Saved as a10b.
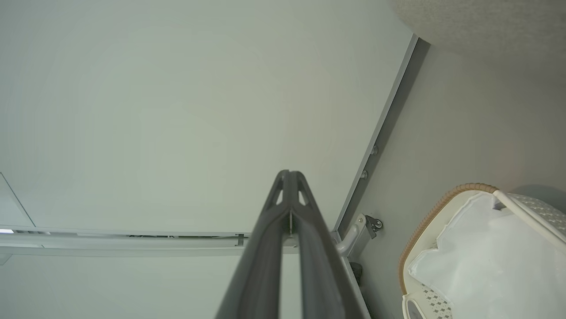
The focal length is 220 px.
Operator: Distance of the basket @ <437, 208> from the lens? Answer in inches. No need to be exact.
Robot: 15
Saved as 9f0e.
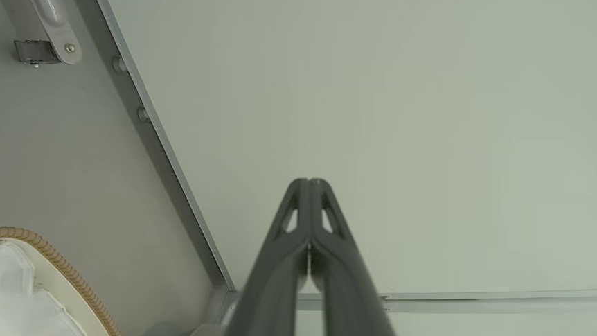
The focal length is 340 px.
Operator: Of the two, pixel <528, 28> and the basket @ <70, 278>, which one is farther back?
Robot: pixel <528, 28>
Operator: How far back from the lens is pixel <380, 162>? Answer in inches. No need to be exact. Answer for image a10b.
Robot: 31
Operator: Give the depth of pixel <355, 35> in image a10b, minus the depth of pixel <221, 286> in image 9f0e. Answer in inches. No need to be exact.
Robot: -19
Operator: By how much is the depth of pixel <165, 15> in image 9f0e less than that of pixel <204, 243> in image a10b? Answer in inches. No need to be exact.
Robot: 10
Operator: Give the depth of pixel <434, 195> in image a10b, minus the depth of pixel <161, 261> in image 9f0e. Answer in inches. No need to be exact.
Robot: -8
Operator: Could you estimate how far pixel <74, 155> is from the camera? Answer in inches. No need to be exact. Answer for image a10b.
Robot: 24
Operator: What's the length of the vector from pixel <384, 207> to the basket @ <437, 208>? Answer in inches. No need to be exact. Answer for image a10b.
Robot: 15
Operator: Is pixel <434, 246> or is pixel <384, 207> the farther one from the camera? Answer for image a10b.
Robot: pixel <384, 207>
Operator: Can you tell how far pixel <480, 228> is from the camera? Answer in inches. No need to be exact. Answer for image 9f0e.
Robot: 28
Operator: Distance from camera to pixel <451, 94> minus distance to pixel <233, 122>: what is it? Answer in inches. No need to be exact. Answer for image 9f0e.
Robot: -4
